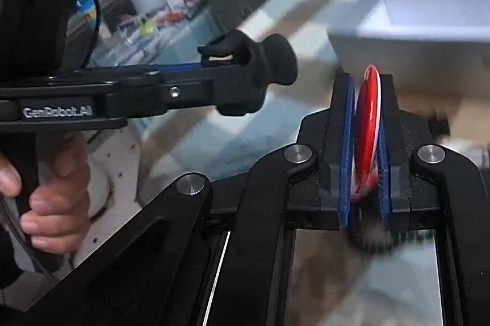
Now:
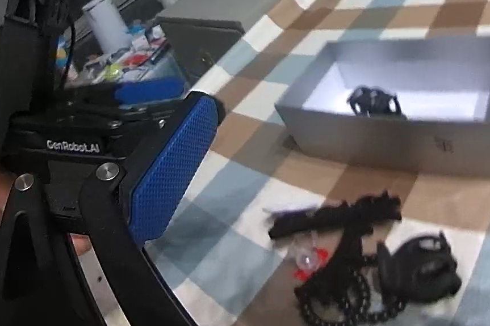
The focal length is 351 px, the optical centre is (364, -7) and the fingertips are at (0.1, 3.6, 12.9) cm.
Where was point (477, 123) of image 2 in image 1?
out of view
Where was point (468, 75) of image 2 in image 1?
out of view
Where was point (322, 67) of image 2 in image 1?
[370, 2]
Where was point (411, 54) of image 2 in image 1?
out of view
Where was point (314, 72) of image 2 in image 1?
[361, 7]
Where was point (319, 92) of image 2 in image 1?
[368, 22]
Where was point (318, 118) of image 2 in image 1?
[369, 44]
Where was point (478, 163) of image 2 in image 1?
out of view
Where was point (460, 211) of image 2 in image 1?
out of view
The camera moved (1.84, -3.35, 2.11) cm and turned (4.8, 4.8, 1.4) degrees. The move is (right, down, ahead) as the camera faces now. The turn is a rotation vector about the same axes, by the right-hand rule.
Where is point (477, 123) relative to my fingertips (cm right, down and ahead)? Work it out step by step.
Same point in image 1: out of view, so can't triangulate
Depth by eye ≈ 19.4 cm
Right of the camera ≈ 6.8 cm
Down from the camera ≈ 7.8 cm
Offset = (right, down, depth) - fingertips = (6.8, 7.8, 19.4) - (0.1, 3.6, 12.9) = (6.7, 4.2, 6.5) cm
Between the fingers? no
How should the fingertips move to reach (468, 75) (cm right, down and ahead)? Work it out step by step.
Same point in image 1: out of view, so can't triangulate
Depth by eye ≈ 29.5 cm
Right of the camera ≈ 9.2 cm
Down from the camera ≈ 7.2 cm
Offset = (right, down, depth) - fingertips = (9.2, 7.2, 29.5) - (0.1, 3.6, 12.9) = (9.1, 3.6, 16.6) cm
Between the fingers? no
